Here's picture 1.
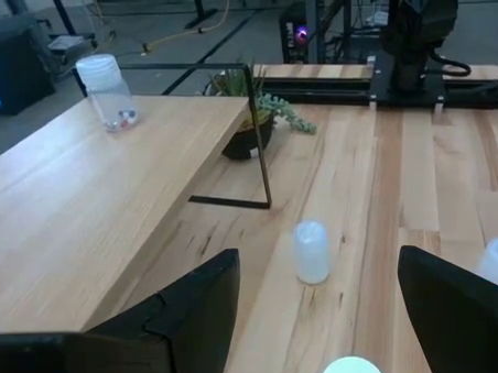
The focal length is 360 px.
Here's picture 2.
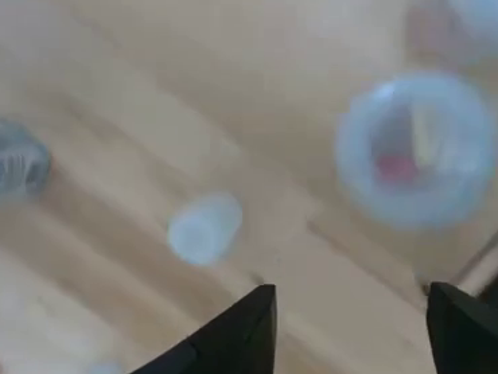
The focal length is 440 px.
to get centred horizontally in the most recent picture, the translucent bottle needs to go left.
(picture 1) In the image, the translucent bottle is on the left.
